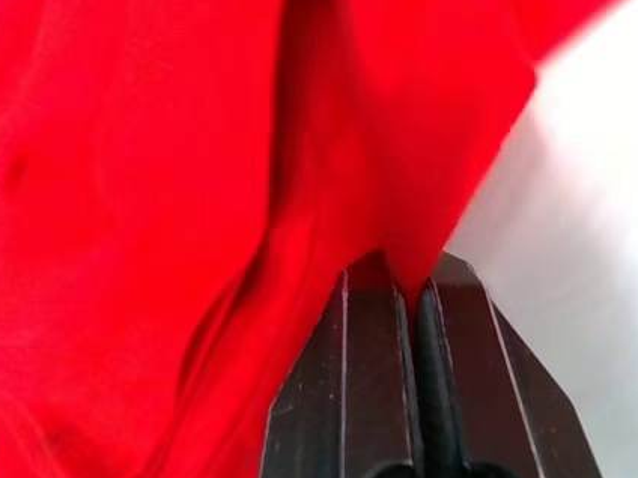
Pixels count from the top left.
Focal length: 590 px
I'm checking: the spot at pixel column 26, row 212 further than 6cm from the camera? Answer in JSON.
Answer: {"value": true}
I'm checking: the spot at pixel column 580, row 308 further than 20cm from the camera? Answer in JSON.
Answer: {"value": false}
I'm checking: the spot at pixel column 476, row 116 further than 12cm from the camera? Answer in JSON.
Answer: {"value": false}
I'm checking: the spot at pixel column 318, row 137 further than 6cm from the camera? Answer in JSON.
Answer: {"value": true}
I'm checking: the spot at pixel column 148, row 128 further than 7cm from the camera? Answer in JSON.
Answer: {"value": true}
